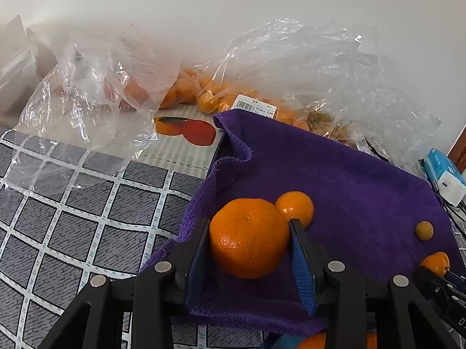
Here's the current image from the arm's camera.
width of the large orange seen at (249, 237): 38 millimeters.
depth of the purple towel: 270 millimeters.
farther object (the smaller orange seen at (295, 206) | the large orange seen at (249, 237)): The smaller orange.
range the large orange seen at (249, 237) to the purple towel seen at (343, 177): 212 millimeters.
